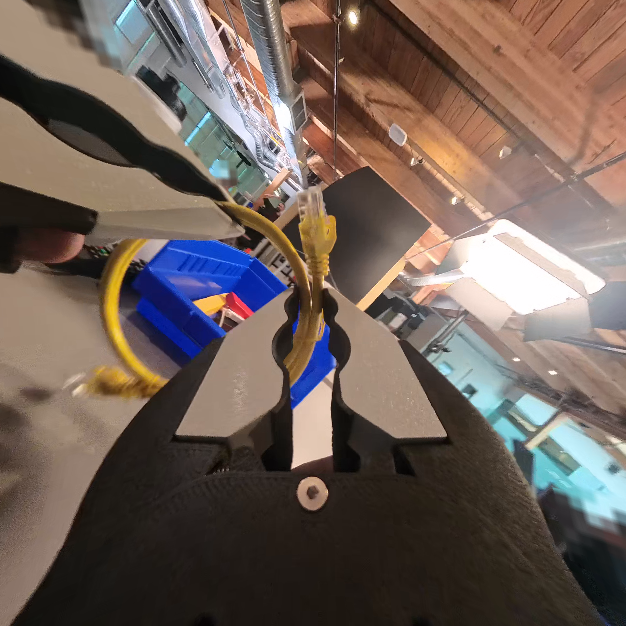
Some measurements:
Input: How far away does the spot at (338, 250) sit from the point where this was shot?
a) 0.707 m b) 1.576 m c) 2.352 m d) 1.056 m
Output: a
Input: How far back from the lens is the spot at (425, 122)?
a) 3.204 m b) 6.036 m
Output: a
Input: what depth is the spot at (275, 46) at
a) 1.882 m b) 1.162 m c) 3.048 m d) 0.717 m
Output: c
